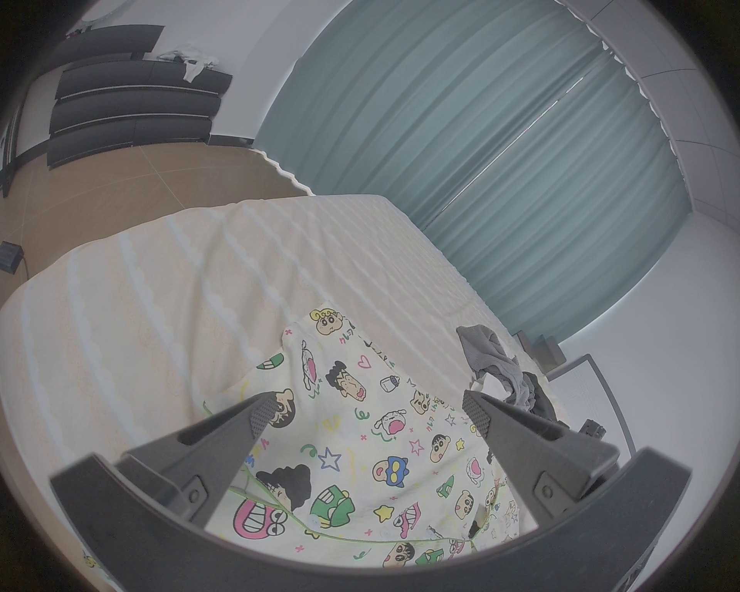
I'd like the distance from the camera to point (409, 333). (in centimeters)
Roughly 41.2 centimeters

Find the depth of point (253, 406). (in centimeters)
Roughly 7.2 centimeters

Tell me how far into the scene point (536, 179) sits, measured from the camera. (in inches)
Roughly 37.7 inches

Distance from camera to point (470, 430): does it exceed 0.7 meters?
No

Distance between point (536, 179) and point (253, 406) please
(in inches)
Roughly 65.5 inches

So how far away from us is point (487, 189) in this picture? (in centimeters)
Roughly 111.2 centimeters

